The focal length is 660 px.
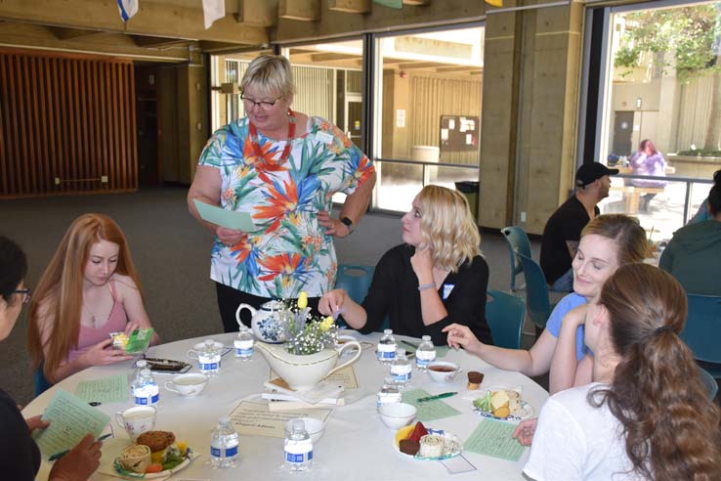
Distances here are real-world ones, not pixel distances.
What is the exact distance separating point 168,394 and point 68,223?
30.7ft

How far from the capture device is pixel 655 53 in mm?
8141

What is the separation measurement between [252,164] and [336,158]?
1.33 ft

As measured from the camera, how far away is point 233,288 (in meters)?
2.85

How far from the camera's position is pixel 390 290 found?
2898mm

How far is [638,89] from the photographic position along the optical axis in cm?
832

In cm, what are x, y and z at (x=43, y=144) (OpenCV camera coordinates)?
(-682, -207, 1414)

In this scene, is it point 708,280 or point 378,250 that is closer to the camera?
point 708,280

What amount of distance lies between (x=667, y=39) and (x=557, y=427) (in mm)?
7909

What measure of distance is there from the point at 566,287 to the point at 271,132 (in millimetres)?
2610

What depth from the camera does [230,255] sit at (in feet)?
9.27

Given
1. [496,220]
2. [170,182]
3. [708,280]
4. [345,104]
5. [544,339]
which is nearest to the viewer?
[544,339]

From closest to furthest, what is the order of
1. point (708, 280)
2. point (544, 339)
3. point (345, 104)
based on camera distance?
point (544, 339) < point (708, 280) < point (345, 104)

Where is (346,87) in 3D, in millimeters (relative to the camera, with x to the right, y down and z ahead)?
(-266, -2867, 12336)

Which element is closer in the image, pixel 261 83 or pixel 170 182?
pixel 261 83

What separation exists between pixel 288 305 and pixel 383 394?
95 cm

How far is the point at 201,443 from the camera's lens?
5.56ft

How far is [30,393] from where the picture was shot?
3.97m

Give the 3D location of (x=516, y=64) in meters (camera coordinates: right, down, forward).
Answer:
(2.12, -2.40, 8.94)

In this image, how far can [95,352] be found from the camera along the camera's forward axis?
222cm

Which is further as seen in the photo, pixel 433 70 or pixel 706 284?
pixel 433 70

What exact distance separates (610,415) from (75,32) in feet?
45.3

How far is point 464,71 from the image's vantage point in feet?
34.2
